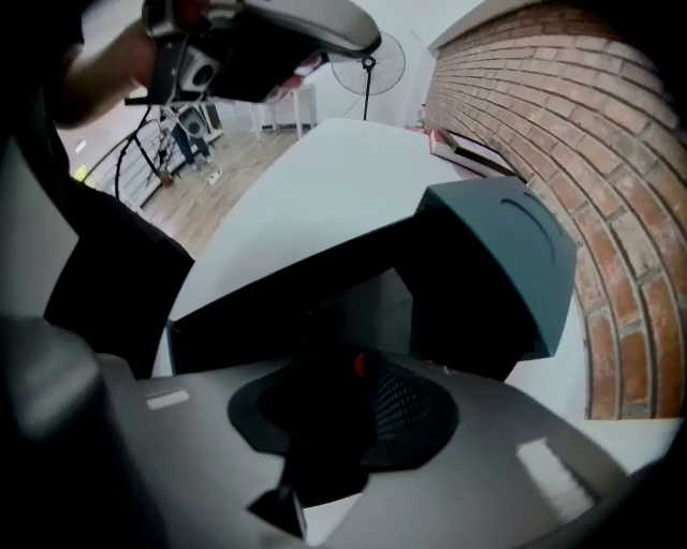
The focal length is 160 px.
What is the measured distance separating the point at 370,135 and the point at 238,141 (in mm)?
2951

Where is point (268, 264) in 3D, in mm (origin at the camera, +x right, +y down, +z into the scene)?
(-76, -5, 147)

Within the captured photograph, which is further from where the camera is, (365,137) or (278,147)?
(278,147)

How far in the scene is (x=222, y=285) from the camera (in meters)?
0.132

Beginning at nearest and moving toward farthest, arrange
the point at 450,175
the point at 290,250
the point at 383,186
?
the point at 290,250, the point at 383,186, the point at 450,175

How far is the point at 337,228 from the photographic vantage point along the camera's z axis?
0.173 metres

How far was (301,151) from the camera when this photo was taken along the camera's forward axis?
0.260 meters

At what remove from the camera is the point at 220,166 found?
1.476 m

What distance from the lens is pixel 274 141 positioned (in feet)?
6.118

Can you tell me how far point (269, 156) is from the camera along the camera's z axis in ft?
5.291

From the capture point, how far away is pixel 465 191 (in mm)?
112

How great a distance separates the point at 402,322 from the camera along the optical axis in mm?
136

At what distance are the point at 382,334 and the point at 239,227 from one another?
19.1 cm

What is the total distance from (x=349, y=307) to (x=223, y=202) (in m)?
1.637

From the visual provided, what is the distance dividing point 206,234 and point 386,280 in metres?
1.440

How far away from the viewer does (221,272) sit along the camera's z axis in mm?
138

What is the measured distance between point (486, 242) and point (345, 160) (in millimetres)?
256

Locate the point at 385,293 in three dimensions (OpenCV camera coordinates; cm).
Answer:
(3.6, 2.2, 14.8)

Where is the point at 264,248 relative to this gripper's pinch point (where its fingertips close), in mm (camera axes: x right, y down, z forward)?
(-79, -75, 49)

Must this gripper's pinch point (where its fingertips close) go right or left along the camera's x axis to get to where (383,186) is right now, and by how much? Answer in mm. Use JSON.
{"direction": "right", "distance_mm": 60}

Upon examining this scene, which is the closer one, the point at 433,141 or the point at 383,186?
the point at 383,186

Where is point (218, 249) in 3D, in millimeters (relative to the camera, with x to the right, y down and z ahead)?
(-143, -23, 150)

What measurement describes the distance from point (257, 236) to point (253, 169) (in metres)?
1.880

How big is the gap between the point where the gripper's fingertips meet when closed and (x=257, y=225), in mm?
155

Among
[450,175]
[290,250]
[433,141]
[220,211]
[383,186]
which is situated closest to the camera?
[290,250]
